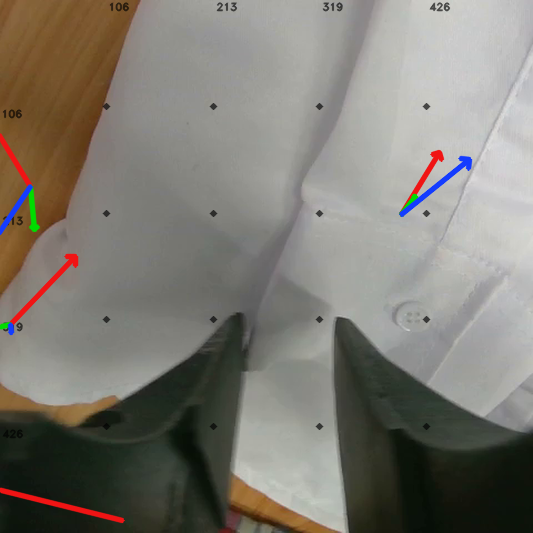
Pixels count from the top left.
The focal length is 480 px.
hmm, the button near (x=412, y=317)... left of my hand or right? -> Right.
